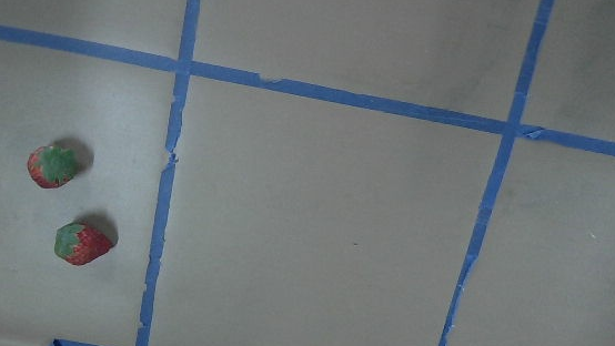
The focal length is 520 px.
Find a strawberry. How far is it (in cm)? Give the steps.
Pixel: (81, 243)
Endpoints: (58, 230), (97, 256)
Size in the image = sqrt((97 - 58)^2 + (256 - 230)^2) = 47 px
Physical size ≈ 3.4 cm
Distance from the camera = focal length * physical size / size in the image = 520 * 3.4 / 47 = 37.6 cm
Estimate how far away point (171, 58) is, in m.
0.364
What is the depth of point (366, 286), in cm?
40.8
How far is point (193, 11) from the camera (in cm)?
35.7
